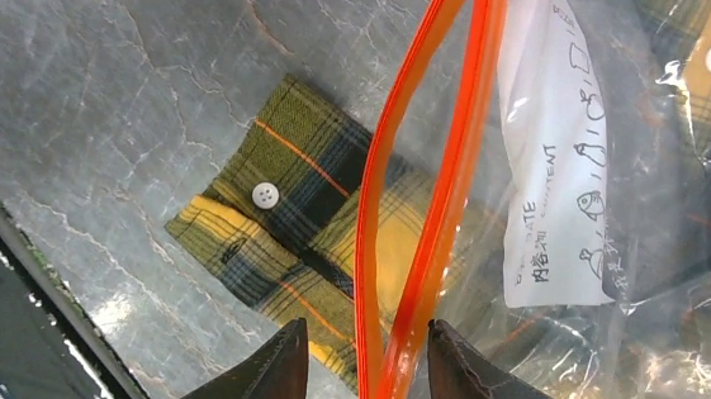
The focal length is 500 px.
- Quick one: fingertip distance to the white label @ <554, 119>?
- The gap is 8.9 centimeters.
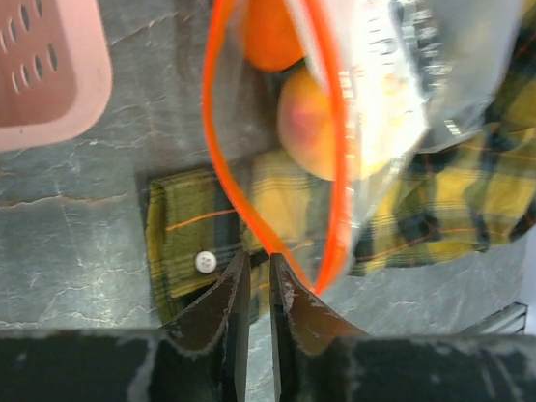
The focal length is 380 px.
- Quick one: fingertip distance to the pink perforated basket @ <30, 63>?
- The gap is 10.4 centimeters.
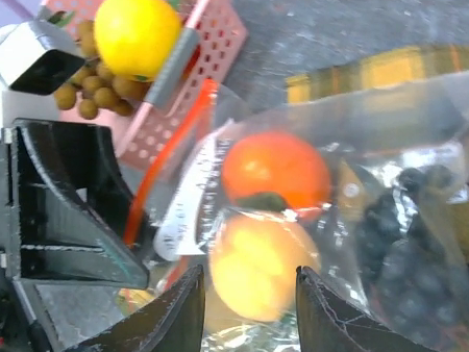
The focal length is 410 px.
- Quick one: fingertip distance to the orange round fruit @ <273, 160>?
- The gap is 15.5 centimeters.
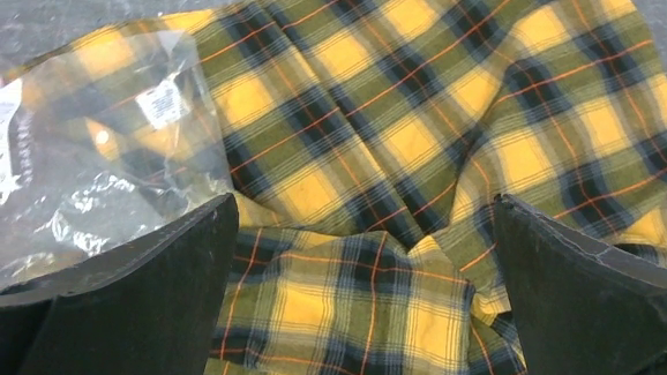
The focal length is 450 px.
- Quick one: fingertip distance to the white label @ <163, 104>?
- The gap is 40.5 centimeters.
